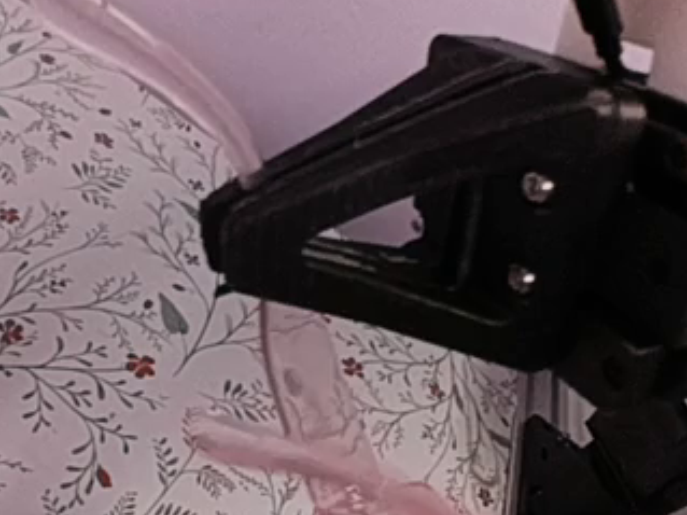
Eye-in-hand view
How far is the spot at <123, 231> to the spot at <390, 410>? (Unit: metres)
approx. 0.216 m
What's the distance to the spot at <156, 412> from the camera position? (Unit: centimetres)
approx. 37.7 cm
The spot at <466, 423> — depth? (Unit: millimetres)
approx. 533 mm
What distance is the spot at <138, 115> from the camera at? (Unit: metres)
approx. 0.577 m
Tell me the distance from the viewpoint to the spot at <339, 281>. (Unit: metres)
approx. 0.140 m
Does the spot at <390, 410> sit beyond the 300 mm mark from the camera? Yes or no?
yes
